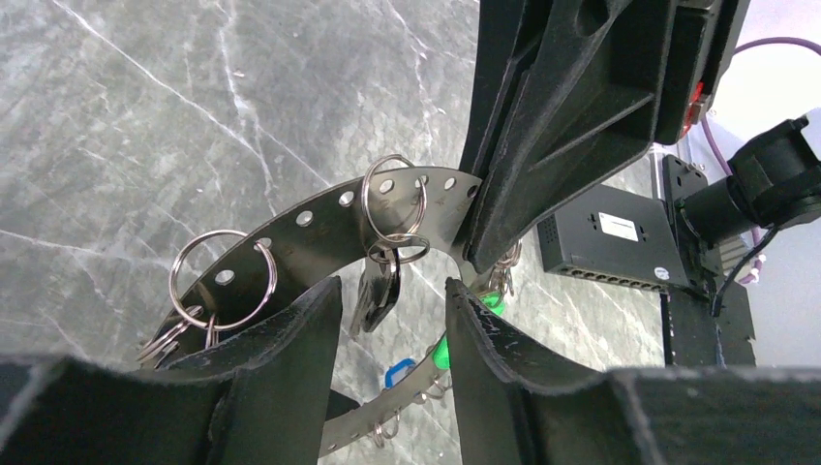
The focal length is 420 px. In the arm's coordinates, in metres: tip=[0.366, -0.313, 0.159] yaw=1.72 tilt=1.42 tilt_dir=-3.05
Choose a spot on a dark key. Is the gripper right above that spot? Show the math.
Dark key: at (378, 285)
Where the gripper would land: (392, 284)
Error right in the picture ≈ -0.009 m
Error up in the picture ≈ -0.008 m
Picture right, in the arm's axes = (cos(yaw), sin(yaw)) = (cos(1.72), sin(1.72)) = (-0.149, 0.989)
Picture up, in the arm's axes = (-sin(yaw), cos(yaw)) = (-0.989, -0.149)
Move = error right · picture right + error up · picture up = -0.009 · (-0.149, 0.989) + (-0.008) · (-0.989, -0.149) = (0.009, -0.008) m
Goal = tip + move = (0.366, -0.313) + (0.009, -0.008) = (0.375, -0.321) m
Distance to move = √(0.009² + (-0.008)²) = 0.012 m
Lined up (within 0.02 m)? 0.012 < 0.02, so yes
